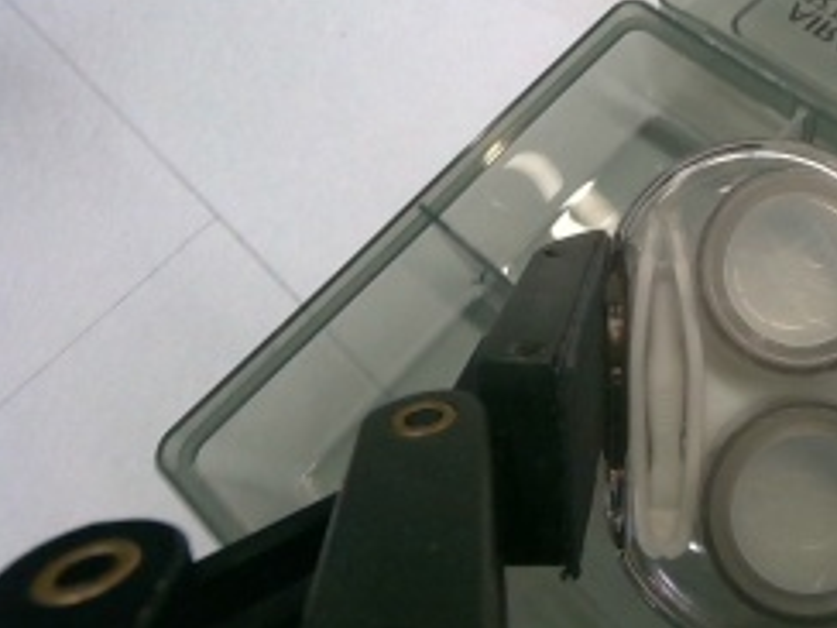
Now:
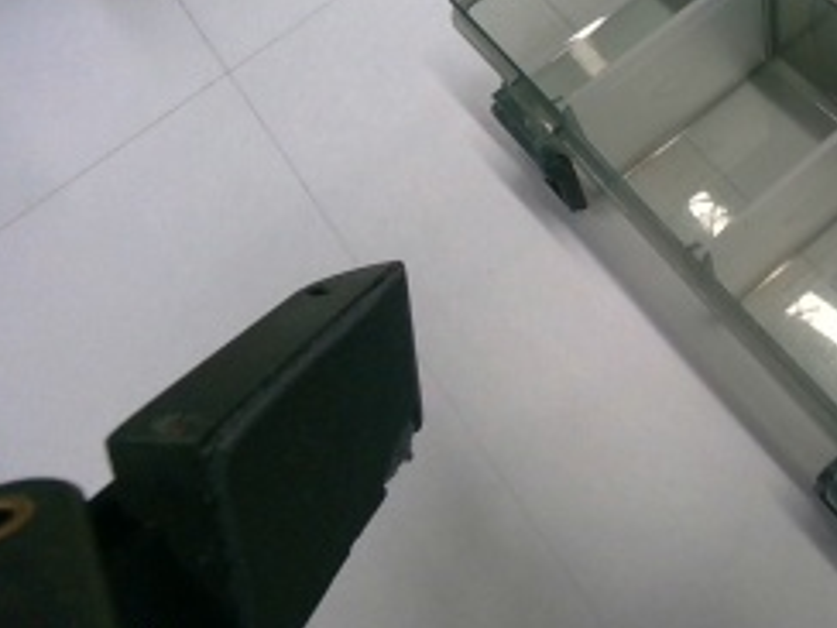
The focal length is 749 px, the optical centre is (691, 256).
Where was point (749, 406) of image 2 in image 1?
out of view
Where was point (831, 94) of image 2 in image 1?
hidden
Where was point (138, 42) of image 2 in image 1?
out of view
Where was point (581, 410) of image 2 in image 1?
out of view
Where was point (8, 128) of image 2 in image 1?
out of view
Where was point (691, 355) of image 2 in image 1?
out of view
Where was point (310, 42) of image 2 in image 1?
[23, 426]
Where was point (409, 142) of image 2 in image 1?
hidden
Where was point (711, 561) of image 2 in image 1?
out of view
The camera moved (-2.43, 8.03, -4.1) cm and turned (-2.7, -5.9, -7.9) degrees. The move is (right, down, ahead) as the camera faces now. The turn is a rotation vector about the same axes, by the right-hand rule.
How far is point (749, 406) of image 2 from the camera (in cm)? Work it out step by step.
In image 1: out of view, so can't triangulate
Estimated depth ≈ 17.8 cm
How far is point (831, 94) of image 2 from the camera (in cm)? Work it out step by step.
In image 1: hidden, so can't triangulate
Estimated depth ≈ 20.0 cm
